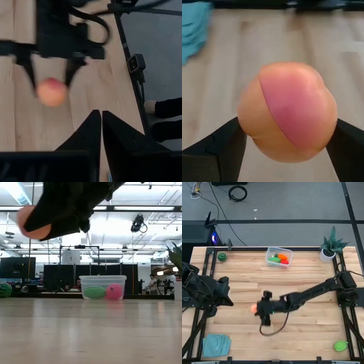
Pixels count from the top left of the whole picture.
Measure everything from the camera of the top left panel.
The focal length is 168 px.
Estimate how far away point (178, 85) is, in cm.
156.7
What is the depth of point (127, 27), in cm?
165.0
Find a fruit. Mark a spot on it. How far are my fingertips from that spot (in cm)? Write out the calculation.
Where the fingertips would meet: at (102, 120), depth ≈ 11.0 cm
Fruit: at (51, 92), depth ≈ 27.6 cm
Forward = object depth − fingertip depth = 27.6 − 11.0 = 16.6 cm
Right of the fingertips ≈ -6.9 cm
Down from the fingertips ≈ -1.6 cm
Distance = √(forward² + right² + down²) = √(16.6² + (-6.9)² + (-1.6)²) = 18.0 cm
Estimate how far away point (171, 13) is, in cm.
189.7
